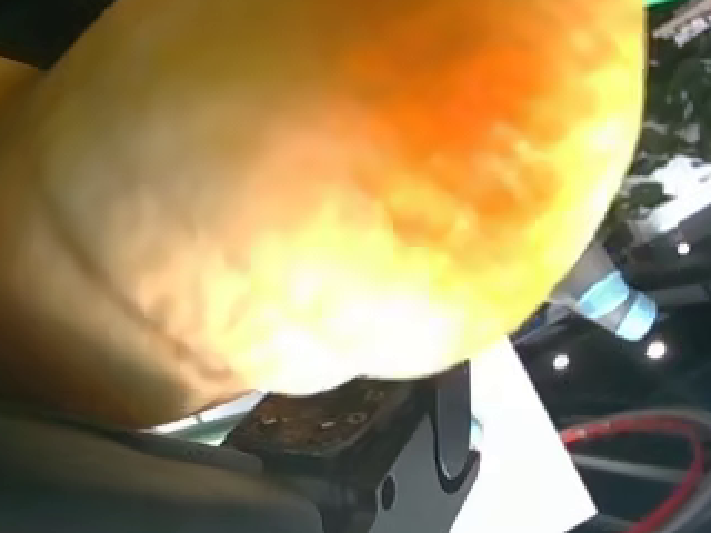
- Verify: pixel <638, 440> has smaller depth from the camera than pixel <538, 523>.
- No
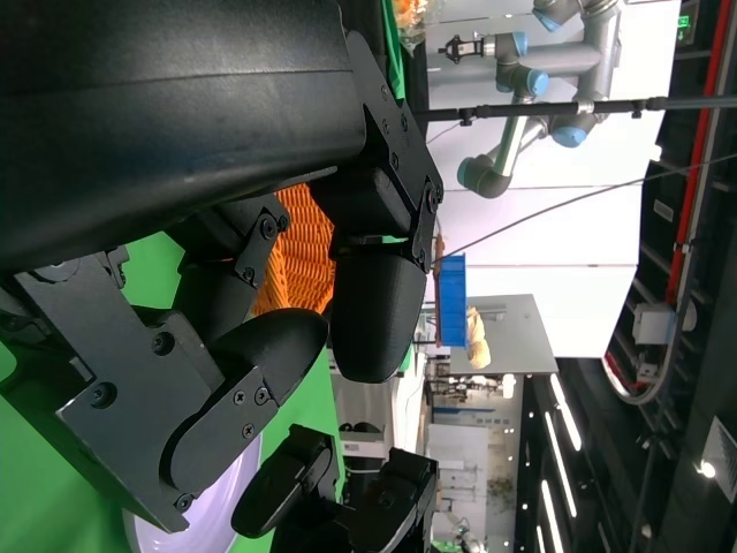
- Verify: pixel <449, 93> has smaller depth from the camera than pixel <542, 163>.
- Yes
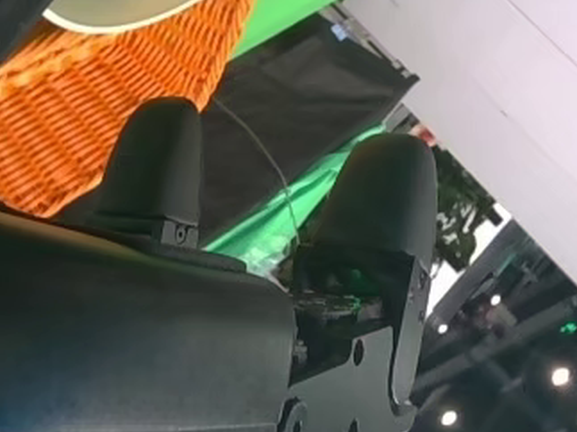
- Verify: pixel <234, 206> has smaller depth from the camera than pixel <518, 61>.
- Yes
